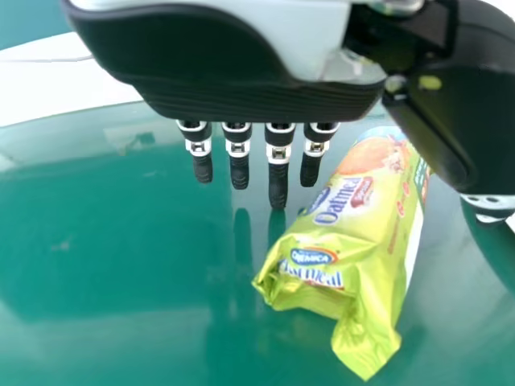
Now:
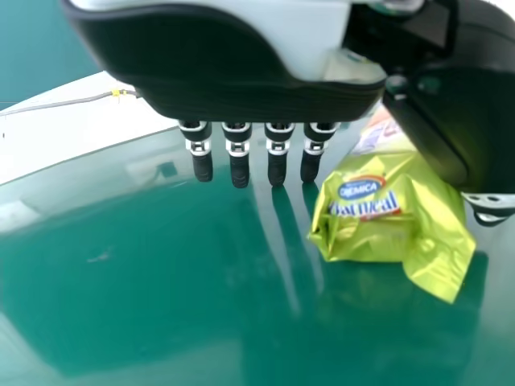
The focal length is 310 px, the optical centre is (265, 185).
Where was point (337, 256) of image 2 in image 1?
[278, 306]
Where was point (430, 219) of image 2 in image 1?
[365, 311]
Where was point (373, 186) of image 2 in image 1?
[325, 258]
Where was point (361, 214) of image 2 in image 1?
[307, 278]
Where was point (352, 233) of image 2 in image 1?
[296, 288]
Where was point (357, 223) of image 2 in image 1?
[302, 283]
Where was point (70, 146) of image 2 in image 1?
[52, 100]
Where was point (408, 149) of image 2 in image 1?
[367, 230]
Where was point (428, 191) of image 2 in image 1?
[371, 284]
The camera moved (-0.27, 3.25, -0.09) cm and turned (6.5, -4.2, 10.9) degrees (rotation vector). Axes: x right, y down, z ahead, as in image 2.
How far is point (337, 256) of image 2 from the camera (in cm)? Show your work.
In image 1: (278, 306)
Lens distortion: too large to triangulate
Depth by eye ≈ 11.7 cm
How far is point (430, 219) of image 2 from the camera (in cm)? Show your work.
In image 1: (365, 311)
Lens distortion: too large to triangulate
Depth by eye ≈ 8.5 cm
